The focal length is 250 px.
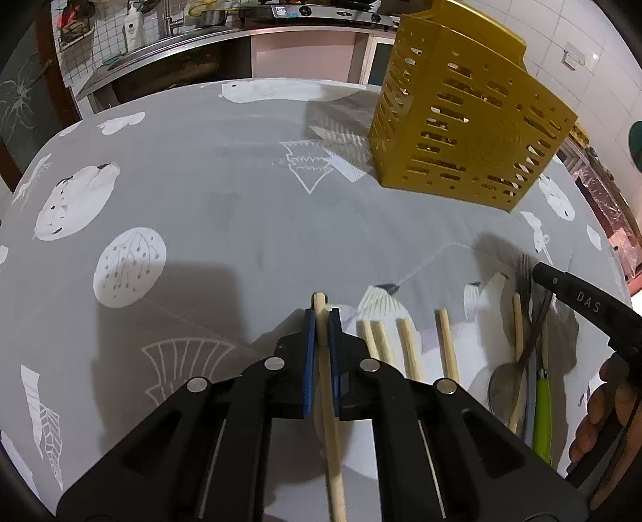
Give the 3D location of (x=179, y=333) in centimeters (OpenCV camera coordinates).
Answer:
(-7.5, 4.2, 11.2)

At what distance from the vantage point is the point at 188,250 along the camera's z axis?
0.447 ft

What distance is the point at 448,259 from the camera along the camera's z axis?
0.513ft

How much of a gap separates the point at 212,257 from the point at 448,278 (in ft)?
0.49

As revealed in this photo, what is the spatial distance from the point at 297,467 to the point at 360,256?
12.4 cm

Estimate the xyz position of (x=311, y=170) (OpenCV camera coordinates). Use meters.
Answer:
(-0.007, -0.064, 0.180)

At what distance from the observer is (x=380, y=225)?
0.16 metres

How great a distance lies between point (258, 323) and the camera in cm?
12.2

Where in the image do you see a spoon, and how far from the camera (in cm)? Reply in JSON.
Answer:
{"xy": [501, 387], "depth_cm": 11.1}

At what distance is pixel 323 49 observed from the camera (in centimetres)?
81.8

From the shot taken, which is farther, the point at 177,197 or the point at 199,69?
the point at 199,69

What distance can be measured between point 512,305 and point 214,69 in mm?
1070

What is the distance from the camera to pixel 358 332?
126 mm

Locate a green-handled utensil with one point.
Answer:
[542, 413]

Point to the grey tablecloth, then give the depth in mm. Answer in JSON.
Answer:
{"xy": [249, 209], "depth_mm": 156}

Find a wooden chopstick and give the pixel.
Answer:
(327, 385)

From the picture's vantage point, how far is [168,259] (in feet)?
0.43

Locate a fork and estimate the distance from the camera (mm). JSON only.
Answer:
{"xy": [524, 273], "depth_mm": 159}

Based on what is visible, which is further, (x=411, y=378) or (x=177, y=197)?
(x=177, y=197)

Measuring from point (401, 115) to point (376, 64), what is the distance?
4.191ft

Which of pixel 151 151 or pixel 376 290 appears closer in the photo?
pixel 376 290

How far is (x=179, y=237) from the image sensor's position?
0.14 metres
